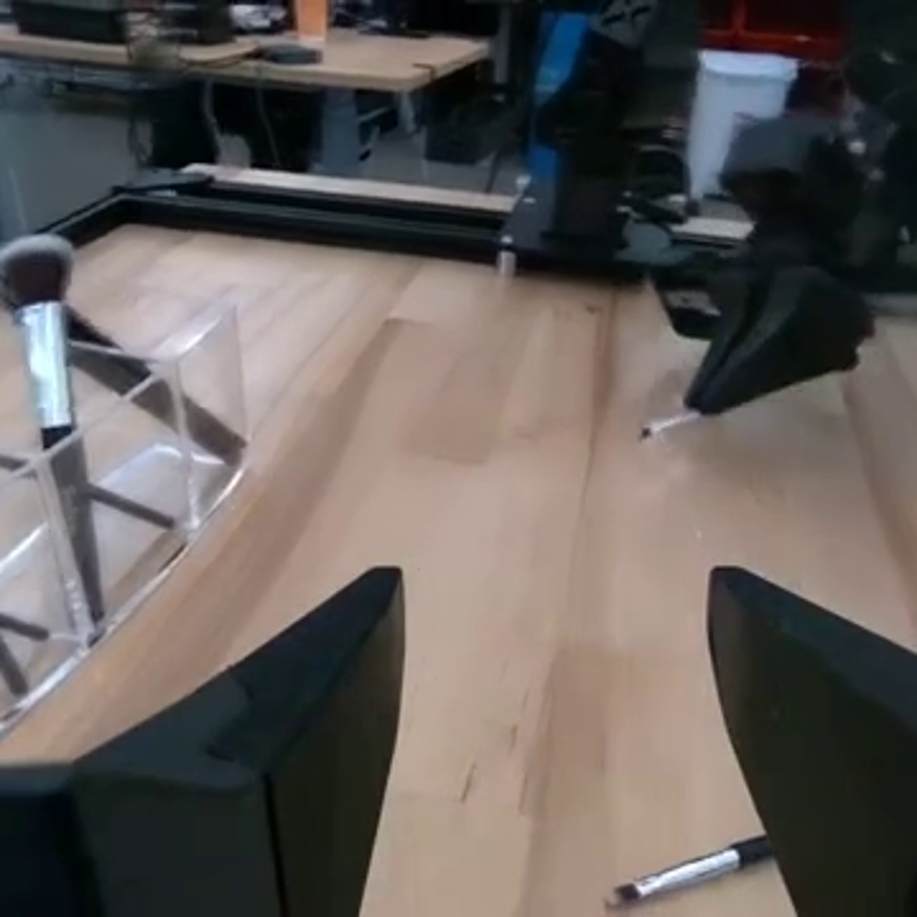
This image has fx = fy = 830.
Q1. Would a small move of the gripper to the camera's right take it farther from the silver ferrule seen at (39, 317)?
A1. Yes.

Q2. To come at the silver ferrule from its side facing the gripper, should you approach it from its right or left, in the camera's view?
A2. Right.

